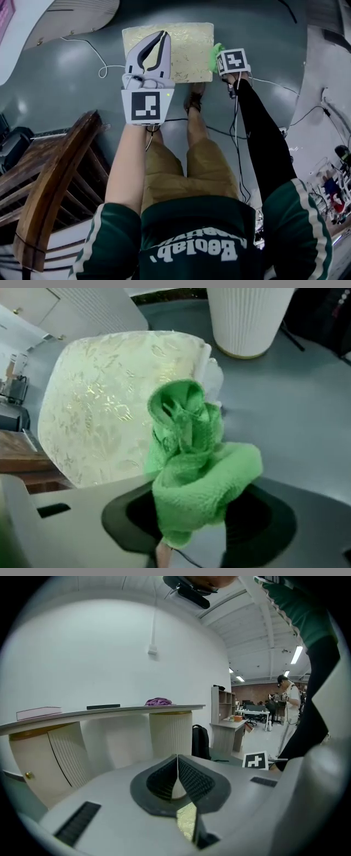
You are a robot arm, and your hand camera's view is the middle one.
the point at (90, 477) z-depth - 0.157 m
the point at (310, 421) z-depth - 0.367 m
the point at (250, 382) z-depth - 0.462 m
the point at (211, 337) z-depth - 0.531 m
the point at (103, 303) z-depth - 0.371 m
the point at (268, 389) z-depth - 0.435 m
